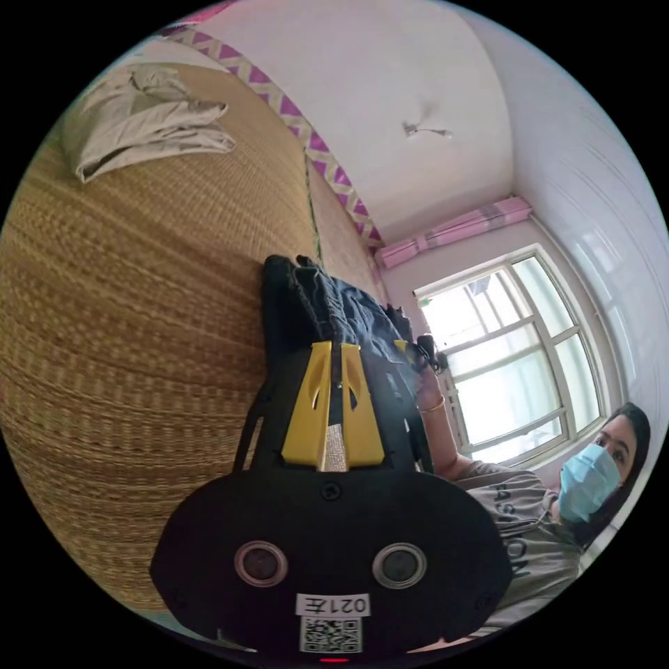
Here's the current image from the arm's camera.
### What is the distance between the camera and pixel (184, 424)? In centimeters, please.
Around 15.7 cm.

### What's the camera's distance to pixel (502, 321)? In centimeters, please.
About 207.9 cm.

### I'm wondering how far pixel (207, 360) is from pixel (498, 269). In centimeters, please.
Best guess: 332.4 cm.

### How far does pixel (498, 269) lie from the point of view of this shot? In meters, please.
I'd say 2.159 m.

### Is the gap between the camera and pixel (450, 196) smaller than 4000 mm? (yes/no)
Yes.

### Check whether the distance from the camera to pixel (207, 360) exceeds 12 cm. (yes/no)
Yes.

